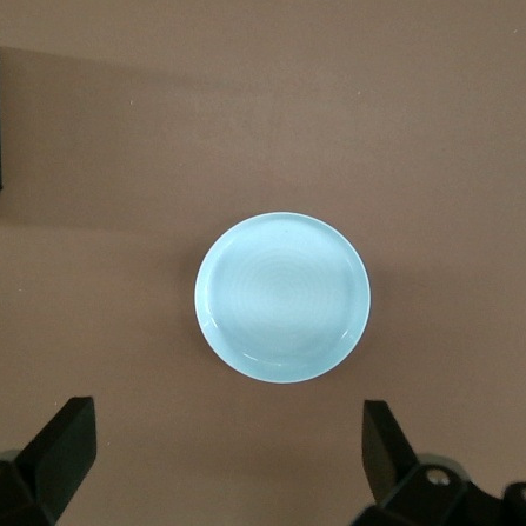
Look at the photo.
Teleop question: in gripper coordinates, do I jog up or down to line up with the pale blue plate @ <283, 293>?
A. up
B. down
B
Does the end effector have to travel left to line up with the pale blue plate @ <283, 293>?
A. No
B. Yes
A
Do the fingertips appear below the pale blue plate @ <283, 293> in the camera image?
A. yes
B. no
A
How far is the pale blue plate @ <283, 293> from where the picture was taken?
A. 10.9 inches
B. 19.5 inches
B
